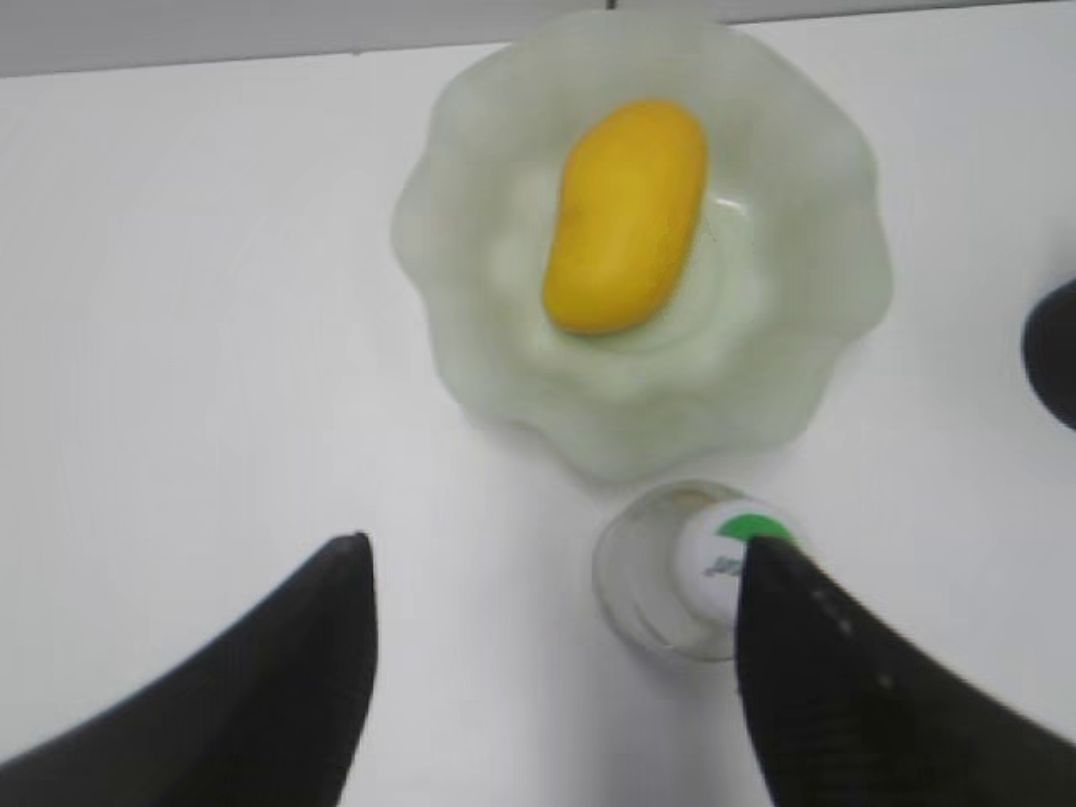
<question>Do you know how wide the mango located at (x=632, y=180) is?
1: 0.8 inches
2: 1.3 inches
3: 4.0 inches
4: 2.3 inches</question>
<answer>4</answer>
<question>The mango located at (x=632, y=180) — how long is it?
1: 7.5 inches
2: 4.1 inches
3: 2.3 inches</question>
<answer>2</answer>
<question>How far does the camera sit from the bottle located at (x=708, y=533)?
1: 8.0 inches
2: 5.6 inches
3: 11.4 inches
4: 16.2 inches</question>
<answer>1</answer>
